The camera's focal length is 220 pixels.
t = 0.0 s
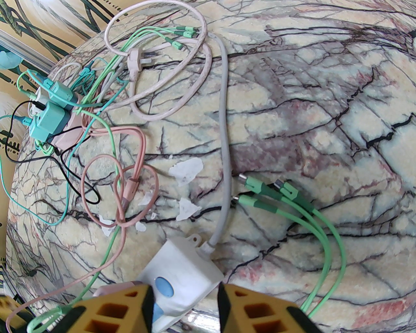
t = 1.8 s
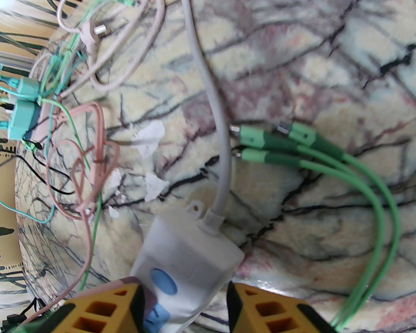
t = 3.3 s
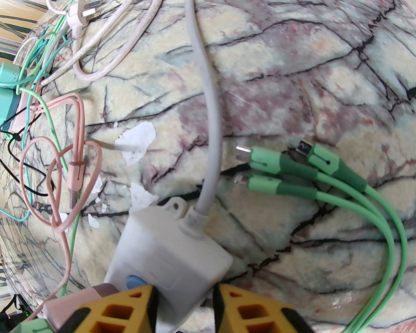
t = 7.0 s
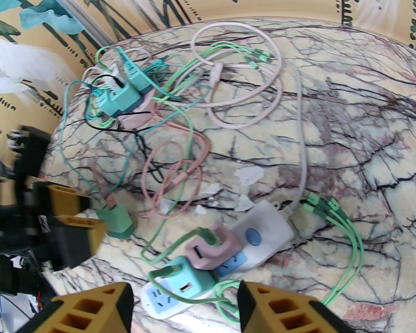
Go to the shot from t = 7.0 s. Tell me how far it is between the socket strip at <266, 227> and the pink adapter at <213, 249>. 0.065m
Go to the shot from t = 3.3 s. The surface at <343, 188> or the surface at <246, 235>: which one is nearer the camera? the surface at <343, 188>
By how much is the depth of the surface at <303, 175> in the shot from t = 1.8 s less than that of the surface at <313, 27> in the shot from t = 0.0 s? 0.077m
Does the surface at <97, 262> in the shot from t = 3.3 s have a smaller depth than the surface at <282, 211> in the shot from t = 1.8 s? no
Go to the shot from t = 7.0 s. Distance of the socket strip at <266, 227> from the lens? 0.199m
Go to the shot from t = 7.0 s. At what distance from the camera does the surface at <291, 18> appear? 0.341m
